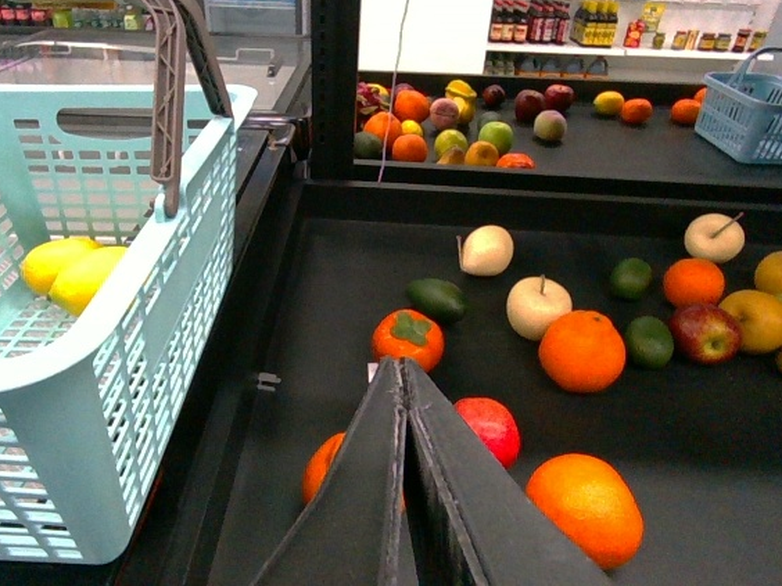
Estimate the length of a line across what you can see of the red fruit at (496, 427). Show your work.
Actual size ≈ 6.8 cm
Edge pixels: (472, 398), (518, 453)
Size in pixels = √((518 - 472)² + (453 - 398)²) = 72 px
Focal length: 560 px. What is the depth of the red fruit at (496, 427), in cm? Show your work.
Depth = focal length · actual size / size in pixels = 560 · 6.8 / 72 = 52.9 cm
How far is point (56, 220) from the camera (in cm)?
55.0
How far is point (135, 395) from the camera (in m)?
0.290
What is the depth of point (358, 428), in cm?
7.9
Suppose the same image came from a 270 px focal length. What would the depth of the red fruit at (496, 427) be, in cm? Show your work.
Depth = focal length · actual size / size in pixels = 270 · 6.8 / 72 = 25.5 cm
